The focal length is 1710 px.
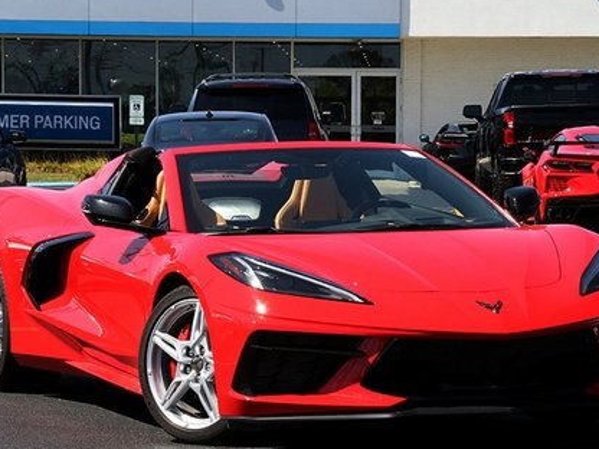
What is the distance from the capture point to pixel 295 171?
302 inches

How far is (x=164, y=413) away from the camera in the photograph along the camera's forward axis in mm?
6817

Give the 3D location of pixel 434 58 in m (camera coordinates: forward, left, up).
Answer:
(41.04, -3.23, 4.00)

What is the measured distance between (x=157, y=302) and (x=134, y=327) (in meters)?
0.25

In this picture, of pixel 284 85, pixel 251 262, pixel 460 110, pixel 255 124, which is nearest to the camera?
pixel 251 262

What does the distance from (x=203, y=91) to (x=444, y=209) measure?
15271 mm

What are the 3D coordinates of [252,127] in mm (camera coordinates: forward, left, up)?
(18665, 511, 1061)

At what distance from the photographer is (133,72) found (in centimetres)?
4080

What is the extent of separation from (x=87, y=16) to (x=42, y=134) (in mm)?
8166

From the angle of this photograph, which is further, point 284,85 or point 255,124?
point 284,85

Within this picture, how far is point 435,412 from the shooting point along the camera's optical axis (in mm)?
6227

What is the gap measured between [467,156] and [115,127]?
677 centimetres

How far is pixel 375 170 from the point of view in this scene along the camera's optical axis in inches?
309

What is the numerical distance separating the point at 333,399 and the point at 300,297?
398 millimetres

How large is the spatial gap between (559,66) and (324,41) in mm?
5652

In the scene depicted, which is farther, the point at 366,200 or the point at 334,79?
the point at 334,79

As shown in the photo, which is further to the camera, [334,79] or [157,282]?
[334,79]

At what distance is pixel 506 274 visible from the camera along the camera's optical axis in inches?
260

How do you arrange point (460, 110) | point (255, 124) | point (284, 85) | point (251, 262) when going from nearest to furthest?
point (251, 262), point (255, 124), point (284, 85), point (460, 110)

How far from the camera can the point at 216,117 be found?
1880cm

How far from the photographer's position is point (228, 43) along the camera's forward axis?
134 ft

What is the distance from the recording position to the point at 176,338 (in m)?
6.81

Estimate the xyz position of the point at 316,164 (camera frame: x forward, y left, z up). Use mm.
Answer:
(7738, -75, 271)
